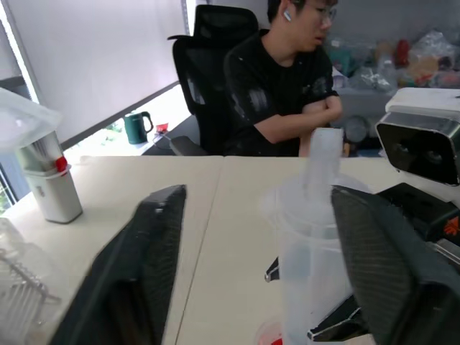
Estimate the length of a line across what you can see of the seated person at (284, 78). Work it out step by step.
Physical span ≈ 36.6 cm
Opposite edges: (225, 78), (332, 78)
Span in the image = 332 - 225 = 107 px
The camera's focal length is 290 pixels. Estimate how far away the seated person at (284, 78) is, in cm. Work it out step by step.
Depth = focal length · physical span / span in the image = 290 · 36.6 / 107 = 99.2 cm
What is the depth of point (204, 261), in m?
0.41
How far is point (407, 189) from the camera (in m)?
0.17
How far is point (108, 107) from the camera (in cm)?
115.7
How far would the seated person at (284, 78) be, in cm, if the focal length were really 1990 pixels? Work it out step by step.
Depth = focal length · physical span / span in the image = 1990 · 36.6 / 107 = 680.7 cm
